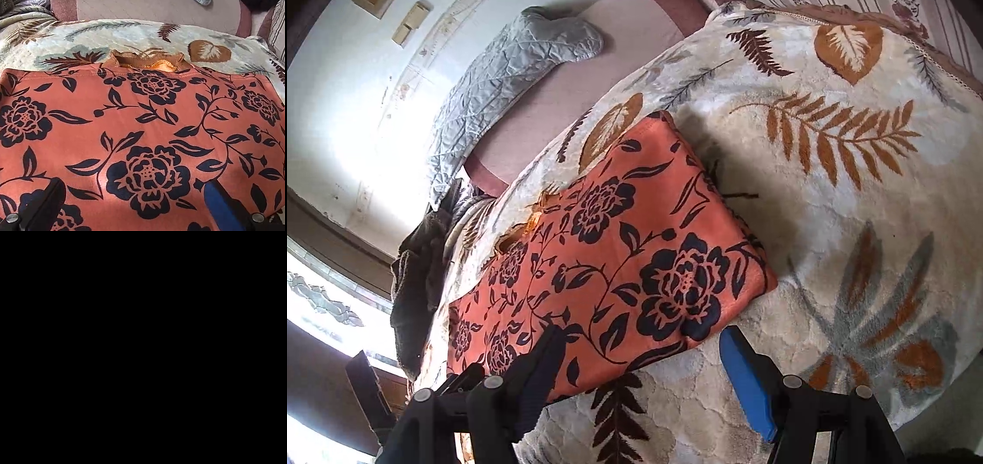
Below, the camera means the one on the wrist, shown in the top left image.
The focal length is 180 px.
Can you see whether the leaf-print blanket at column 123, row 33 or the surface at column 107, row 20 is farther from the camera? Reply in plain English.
Checking the leaf-print blanket at column 123, row 33 against the surface at column 107, row 20, the farther from the camera turns out to be the surface at column 107, row 20.

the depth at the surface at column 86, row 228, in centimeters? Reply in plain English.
The camera sees the surface at column 86, row 228 at a depth of 10.7 cm.

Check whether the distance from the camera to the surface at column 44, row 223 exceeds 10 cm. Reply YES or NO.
NO

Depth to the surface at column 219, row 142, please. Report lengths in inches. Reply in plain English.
Relative to the camera, the surface at column 219, row 142 sits at a depth of 7.0 in.

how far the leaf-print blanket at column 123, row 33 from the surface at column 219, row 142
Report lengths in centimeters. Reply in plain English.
The 3D distance between the leaf-print blanket at column 123, row 33 and the surface at column 219, row 142 comes to 32.8 cm.

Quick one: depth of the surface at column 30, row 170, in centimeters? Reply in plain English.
Along the camera's viewing axis, the surface at column 30, row 170 is 12.9 cm out.

